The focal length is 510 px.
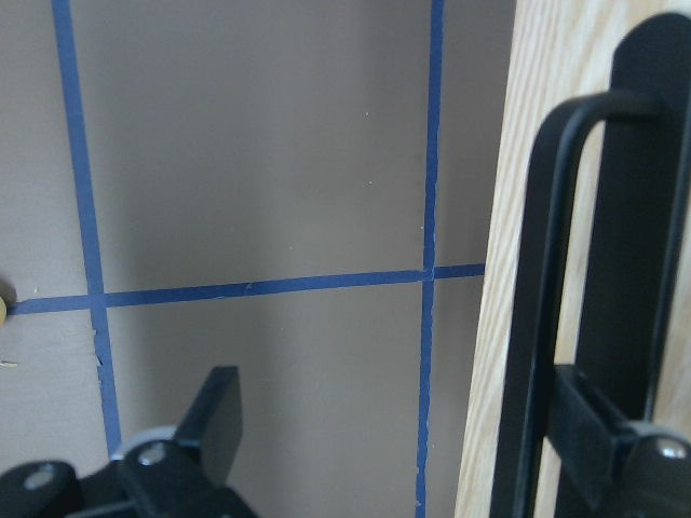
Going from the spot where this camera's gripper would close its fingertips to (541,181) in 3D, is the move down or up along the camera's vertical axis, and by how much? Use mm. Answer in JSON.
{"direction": "up", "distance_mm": 58}

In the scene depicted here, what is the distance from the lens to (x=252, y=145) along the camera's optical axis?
340 millimetres

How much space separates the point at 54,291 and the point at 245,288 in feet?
0.40

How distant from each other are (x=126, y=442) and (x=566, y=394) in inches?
13.17

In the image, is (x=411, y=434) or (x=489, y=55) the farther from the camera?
(x=411, y=434)

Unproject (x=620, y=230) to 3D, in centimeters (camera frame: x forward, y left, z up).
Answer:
(14.2, -7.5, 0.8)

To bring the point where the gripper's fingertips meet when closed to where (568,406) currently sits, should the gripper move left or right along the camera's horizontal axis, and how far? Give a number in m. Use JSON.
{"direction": "right", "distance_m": 0.043}

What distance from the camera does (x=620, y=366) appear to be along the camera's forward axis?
0.468 feet

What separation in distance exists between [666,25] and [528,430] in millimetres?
112

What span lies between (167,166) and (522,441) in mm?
277

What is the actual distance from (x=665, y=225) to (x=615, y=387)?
0.05 m

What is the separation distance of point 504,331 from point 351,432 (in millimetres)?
239

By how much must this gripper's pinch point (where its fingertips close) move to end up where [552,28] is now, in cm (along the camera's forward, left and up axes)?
(2.0, -5.9, 12.0)

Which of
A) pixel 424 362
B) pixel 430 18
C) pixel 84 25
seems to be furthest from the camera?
pixel 424 362

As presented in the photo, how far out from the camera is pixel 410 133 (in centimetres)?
36.7

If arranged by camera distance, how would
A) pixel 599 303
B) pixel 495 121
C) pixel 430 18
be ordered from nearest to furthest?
pixel 599 303, pixel 430 18, pixel 495 121

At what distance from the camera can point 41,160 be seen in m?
0.31

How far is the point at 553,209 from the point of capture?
0.419ft

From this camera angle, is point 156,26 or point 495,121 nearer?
point 156,26

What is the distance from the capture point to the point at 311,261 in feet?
1.21

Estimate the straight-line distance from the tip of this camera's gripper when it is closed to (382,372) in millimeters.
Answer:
251

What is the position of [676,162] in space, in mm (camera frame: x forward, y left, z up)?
(126, -81, 24)

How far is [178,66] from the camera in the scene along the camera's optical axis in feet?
1.04

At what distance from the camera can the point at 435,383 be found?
1.376 ft

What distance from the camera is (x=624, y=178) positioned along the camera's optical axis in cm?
14.0

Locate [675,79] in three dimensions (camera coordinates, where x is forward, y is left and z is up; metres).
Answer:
(0.127, -0.081, 0.045)

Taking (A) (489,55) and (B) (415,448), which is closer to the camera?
(A) (489,55)
